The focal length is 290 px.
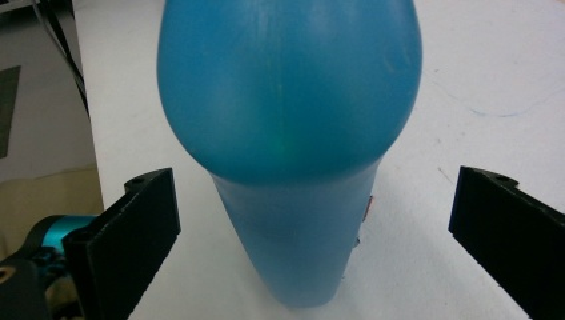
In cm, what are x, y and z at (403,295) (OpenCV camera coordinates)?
(7.2, 8.0, 17.0)

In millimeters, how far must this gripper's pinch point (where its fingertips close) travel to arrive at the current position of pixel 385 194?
117

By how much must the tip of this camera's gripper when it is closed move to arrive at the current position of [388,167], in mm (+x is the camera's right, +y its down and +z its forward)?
(72, -1, 107)

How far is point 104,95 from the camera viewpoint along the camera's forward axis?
28.9 cm

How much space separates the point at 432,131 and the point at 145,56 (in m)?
0.299

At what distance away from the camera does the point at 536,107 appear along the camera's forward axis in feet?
0.790

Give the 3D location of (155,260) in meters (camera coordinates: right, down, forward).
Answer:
(-0.036, 0.029, 0.081)

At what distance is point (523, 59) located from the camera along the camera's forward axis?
0.272 m

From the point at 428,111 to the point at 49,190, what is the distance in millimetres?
439

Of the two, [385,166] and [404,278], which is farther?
[385,166]

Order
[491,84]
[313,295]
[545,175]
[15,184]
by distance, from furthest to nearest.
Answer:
[15,184]
[491,84]
[545,175]
[313,295]

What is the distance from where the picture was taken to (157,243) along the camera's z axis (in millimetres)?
84

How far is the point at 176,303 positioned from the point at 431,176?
0.193 m

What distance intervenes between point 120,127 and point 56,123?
3.946 ft

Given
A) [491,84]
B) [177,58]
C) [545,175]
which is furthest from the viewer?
[491,84]

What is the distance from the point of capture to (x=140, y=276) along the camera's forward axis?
7.4cm

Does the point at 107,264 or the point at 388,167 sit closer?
the point at 107,264

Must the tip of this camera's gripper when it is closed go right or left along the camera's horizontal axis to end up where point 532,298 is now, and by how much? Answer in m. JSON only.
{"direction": "right", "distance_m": 0.049}

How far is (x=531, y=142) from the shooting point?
0.222 meters

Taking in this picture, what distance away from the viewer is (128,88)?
0.291 metres

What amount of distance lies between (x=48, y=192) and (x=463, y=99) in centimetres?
47.1

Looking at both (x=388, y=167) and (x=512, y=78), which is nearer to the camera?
(x=388, y=167)

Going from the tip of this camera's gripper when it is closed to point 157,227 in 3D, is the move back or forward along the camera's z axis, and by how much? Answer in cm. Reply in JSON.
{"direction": "back", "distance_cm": 2.8}

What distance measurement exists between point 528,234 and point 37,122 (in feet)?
5.103

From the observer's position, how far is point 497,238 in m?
0.078

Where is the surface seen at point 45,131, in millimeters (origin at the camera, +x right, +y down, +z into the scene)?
(-949, -114, 1156)

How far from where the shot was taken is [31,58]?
143.1cm
